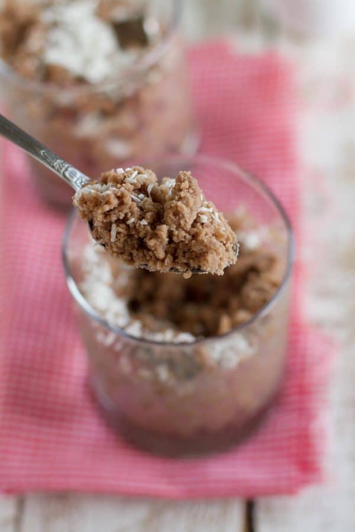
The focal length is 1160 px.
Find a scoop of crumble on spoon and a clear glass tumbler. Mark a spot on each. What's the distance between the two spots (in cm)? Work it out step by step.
Scoop of crumble on spoon: at (157, 221), depth: about 33.1 cm
Clear glass tumbler: at (200, 367), depth: about 38.3 cm
Difference in the image plane: about 4.8 cm
Depth difference = 38.3 - 33.1 = 5.2 cm
Distance = sqrt(difference in the image plane^2 + depth difference^2) = sqrt(4.8^2 + 5.2^2) = 7.1 cm
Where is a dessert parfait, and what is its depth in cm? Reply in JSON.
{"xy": [175, 318], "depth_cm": 41.4}
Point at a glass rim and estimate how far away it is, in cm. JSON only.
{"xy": [196, 341], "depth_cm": 37.3}
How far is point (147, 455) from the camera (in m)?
0.421
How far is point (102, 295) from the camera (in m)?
0.401
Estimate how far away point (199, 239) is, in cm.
32.7
